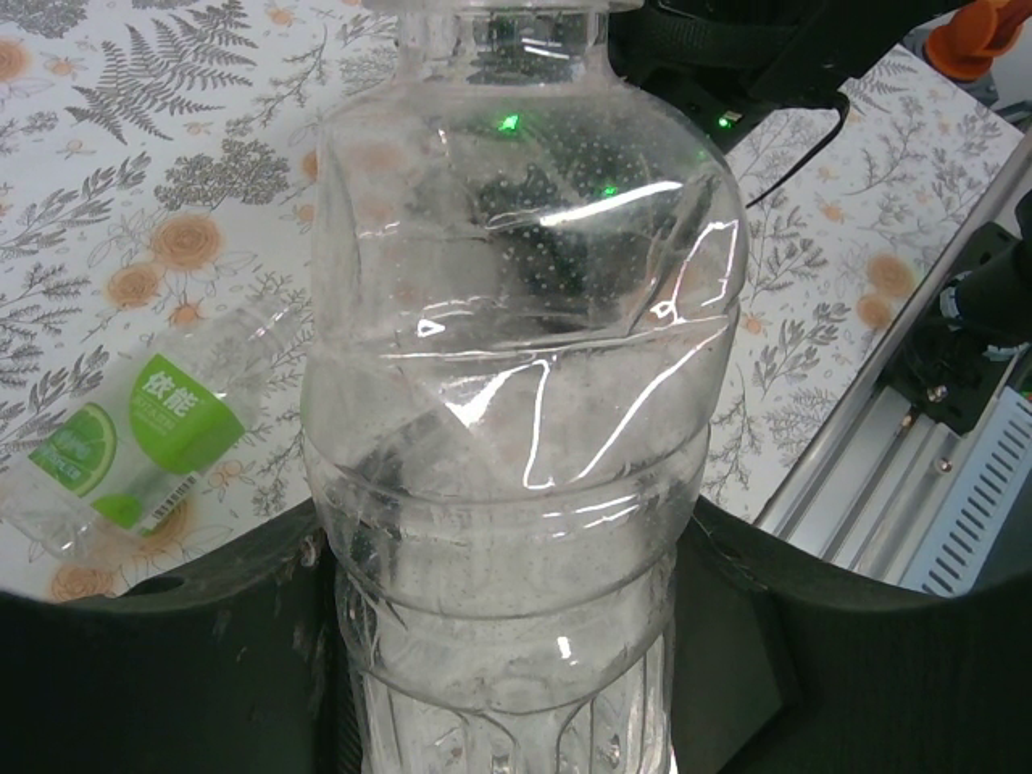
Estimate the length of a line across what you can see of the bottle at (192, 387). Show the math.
True span ≈ 17.8 cm
Edges: (40, 540), (278, 302)
Apparent span = √((278 − 40)² + (540 − 302)²) = 337 px
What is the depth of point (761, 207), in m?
0.491
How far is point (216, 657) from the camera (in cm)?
6.2
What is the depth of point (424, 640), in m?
0.077
